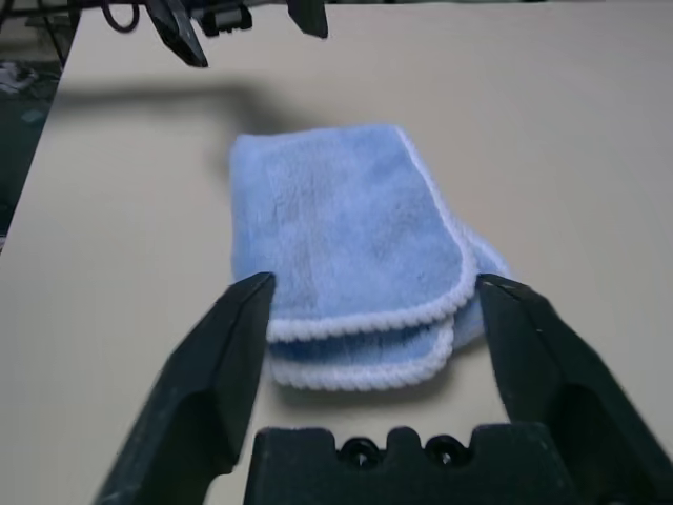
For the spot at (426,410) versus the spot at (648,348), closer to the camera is the spot at (426,410).
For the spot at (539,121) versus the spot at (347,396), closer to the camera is the spot at (347,396).
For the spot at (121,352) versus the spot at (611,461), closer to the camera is the spot at (611,461).
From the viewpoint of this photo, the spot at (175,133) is 34.6cm away.
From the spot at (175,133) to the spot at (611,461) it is 35.7cm.
